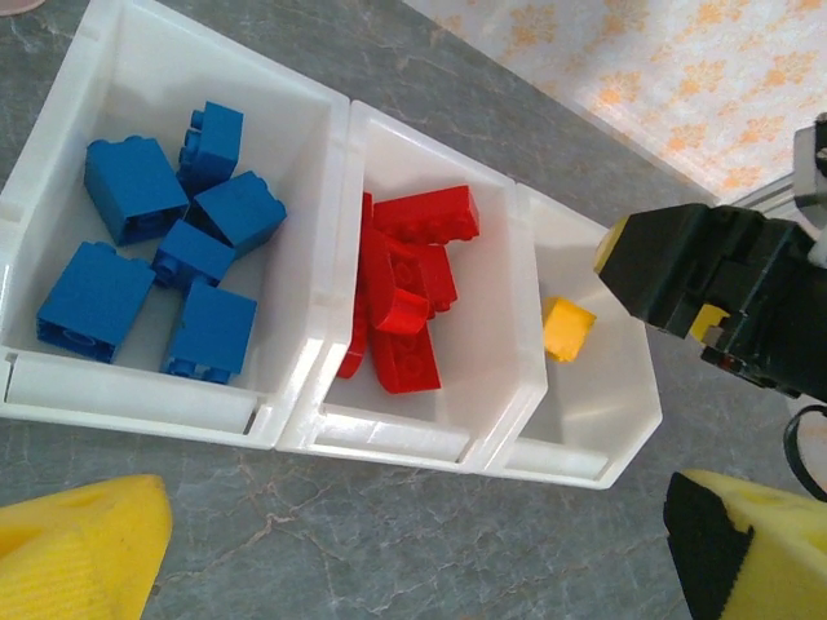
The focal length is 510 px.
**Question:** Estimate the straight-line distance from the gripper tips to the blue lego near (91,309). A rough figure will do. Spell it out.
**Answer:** eighteen centimetres

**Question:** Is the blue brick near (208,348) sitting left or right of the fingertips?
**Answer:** left

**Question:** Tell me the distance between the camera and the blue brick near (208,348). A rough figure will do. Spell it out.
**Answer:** twenty-three centimetres

